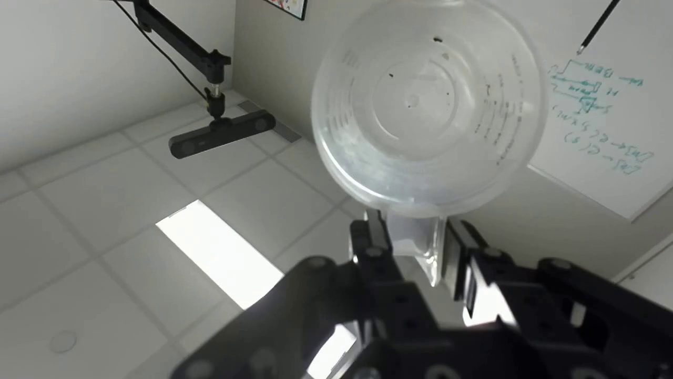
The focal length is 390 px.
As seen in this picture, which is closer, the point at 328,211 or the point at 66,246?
the point at 66,246

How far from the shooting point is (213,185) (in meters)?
1.849

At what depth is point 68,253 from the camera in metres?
1.427

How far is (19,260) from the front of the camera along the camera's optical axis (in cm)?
136.6

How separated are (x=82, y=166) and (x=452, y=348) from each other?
202.6 centimetres

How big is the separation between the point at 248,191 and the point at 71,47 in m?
0.927

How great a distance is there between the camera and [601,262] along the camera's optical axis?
1.630 meters

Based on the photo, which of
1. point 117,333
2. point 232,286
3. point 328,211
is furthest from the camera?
point 328,211

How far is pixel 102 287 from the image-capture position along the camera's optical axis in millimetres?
1376

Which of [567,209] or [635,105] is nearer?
[635,105]

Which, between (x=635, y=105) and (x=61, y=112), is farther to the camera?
(x=61, y=112)

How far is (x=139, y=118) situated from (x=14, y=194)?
66.6 centimetres

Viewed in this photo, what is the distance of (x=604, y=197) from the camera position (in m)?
1.487

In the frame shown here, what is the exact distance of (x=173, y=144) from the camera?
1.779ft

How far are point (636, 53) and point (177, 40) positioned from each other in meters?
1.397

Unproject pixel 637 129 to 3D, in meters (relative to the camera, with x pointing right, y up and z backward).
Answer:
(1.037, 0.210, -1.336)

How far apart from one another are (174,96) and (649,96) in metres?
2.118

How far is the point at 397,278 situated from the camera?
10.8 centimetres

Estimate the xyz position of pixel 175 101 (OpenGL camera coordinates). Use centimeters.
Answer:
(-90.3, 49.7, -215.5)

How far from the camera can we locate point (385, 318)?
91mm

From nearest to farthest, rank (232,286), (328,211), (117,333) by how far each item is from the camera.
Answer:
1. (117,333)
2. (232,286)
3. (328,211)

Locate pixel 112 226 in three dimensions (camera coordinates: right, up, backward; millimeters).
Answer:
(-908, -143, -1556)

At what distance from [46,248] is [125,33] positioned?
967 mm
